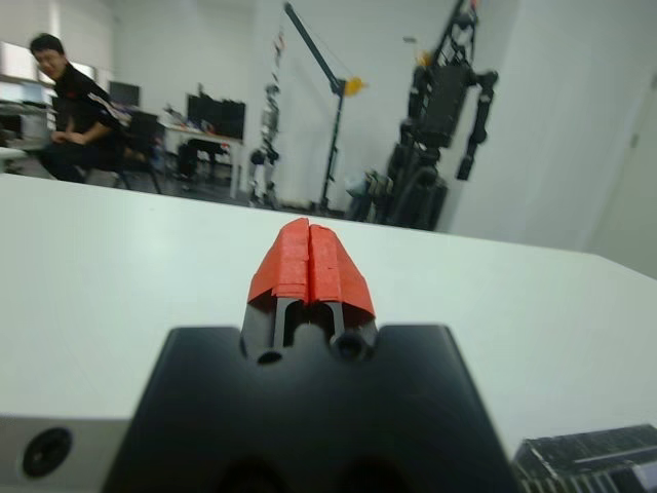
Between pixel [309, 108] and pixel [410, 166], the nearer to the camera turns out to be pixel [410, 166].
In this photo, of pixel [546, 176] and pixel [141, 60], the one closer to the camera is pixel [546, 176].
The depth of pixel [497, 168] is 219 cm.
